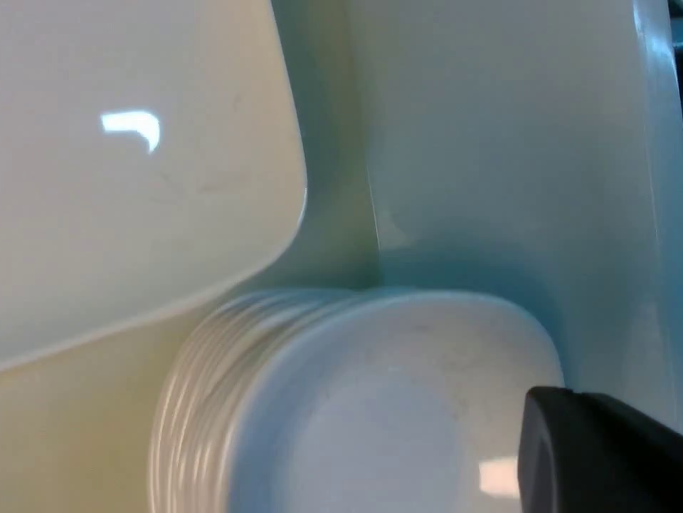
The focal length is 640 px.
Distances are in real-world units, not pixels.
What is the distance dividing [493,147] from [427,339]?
8.4 cm

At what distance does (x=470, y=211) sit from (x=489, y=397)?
0.078 metres

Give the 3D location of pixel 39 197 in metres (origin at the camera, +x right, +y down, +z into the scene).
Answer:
(-0.094, -0.018, 0.200)

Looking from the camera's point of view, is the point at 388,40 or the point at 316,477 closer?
the point at 316,477

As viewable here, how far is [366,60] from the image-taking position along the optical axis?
0.999ft

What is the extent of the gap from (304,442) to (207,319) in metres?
0.074

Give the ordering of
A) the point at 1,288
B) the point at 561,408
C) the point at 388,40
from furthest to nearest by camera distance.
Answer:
the point at 388,40 → the point at 1,288 → the point at 561,408

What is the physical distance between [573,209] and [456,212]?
0.058 meters

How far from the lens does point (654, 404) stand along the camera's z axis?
20.1cm

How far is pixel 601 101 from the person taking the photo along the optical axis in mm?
204

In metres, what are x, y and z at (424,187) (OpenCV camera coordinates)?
(0.036, -0.030, 0.281)

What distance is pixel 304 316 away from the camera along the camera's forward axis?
0.626ft

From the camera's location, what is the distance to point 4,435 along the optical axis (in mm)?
242

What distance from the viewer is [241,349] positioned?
207mm

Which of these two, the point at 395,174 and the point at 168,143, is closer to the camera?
the point at 168,143

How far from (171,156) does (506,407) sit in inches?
5.50

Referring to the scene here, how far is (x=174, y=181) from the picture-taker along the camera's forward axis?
216 mm

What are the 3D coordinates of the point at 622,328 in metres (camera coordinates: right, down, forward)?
(0.089, 0.023, 0.206)

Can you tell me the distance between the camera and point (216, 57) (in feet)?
0.730

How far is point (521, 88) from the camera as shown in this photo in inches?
8.92

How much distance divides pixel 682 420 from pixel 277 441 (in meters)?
0.123

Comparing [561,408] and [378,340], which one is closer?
[561,408]

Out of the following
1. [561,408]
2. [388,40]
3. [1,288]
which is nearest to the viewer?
[561,408]
